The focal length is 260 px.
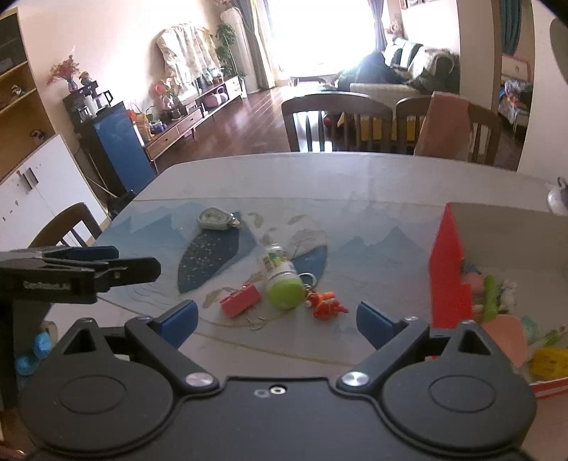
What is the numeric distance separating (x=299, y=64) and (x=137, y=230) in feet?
14.890

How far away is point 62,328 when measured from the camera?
14.11 inches

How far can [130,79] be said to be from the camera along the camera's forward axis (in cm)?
217.1

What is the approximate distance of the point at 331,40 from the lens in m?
3.390

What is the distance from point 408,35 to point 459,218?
421.7cm

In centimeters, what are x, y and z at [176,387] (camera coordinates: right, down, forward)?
(-2.5, 3.6, 5.5)

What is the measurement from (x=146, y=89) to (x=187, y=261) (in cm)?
303.3

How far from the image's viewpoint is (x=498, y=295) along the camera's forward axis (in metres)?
0.238

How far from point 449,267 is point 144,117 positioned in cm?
284.4

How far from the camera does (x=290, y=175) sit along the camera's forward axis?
1.776 ft

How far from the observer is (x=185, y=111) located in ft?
9.106

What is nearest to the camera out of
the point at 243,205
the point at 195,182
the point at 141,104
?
the point at 243,205

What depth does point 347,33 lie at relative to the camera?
322.7 cm

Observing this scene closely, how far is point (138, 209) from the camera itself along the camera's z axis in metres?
0.587

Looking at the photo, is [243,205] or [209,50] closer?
[243,205]

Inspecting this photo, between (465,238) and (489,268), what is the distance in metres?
0.076

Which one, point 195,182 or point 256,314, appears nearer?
point 256,314

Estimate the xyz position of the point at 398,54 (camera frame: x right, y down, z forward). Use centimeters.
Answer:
(144.8, -226.6, 236.3)

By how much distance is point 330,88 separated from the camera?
204.2 cm

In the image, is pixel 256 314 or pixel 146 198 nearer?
pixel 256 314

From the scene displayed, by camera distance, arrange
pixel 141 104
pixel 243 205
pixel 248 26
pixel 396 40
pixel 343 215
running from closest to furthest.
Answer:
pixel 343 215 < pixel 243 205 < pixel 141 104 < pixel 396 40 < pixel 248 26

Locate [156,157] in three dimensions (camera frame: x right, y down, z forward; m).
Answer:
(-1.247, -0.874, 2.426)

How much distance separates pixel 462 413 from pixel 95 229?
3.296 feet
